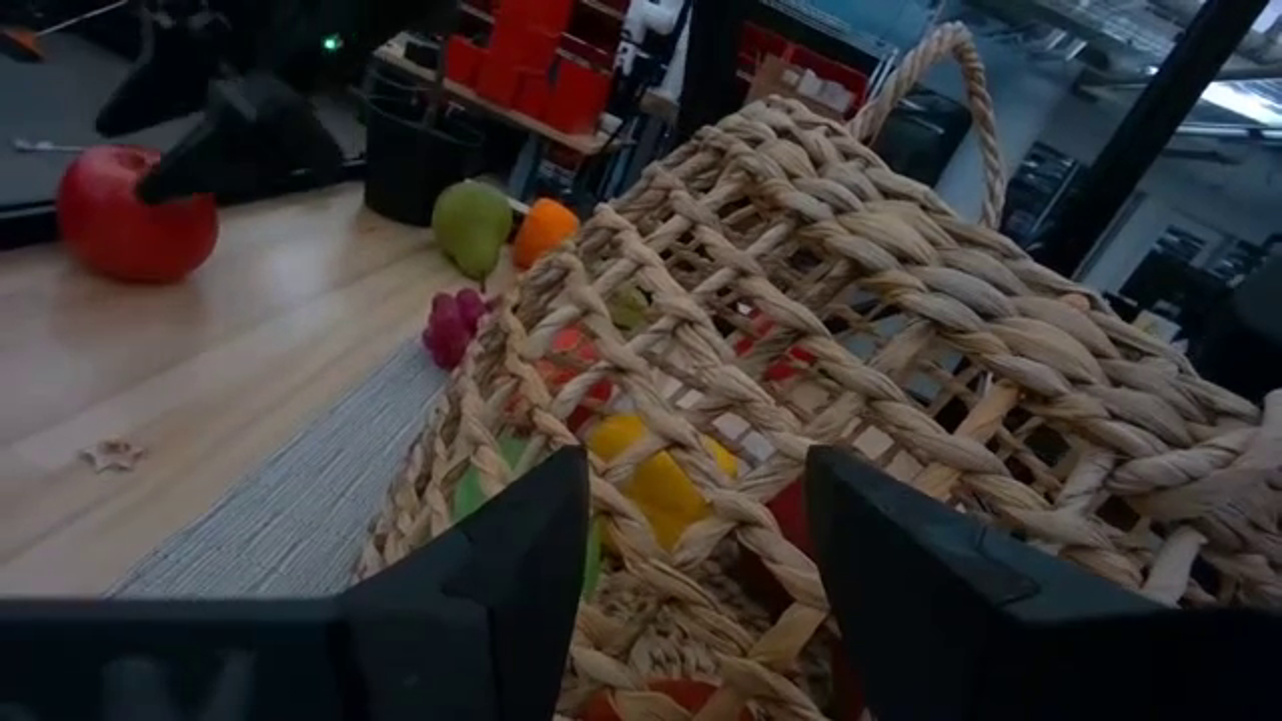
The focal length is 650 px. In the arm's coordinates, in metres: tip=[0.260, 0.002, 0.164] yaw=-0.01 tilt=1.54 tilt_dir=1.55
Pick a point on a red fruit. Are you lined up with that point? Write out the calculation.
Red fruit: pixel (141, 241)
Going straight down, the gripper lands: below the picture
Error right in the picture ≈ -0.279 m
Error up in the picture ≈ 0.282 m
Picture right, in the arm's axes = (cos(yaw), sin(yaw)) = (cos(-0.01), sin(-0.01)) = (1.000, -0.010)
Picture up, in the arm's axes = (-sin(yaw), cos(yaw)) = (0.010, 1.000)
Move = error right × picture right + error up × picture up = -0.279 × (1.000, -0.010) + 0.282 × (0.010, 1.000) = (-0.276, 0.285) m
Goal = tip + move = (0.260, 0.002) + (-0.276, 0.285) = (-0.016, 0.287) m
Distance to move = √((-0.276)² + 0.285²) = 0.397 m
Lined up (within 0.02 m)? 0.397 ≥ 0.02, so no
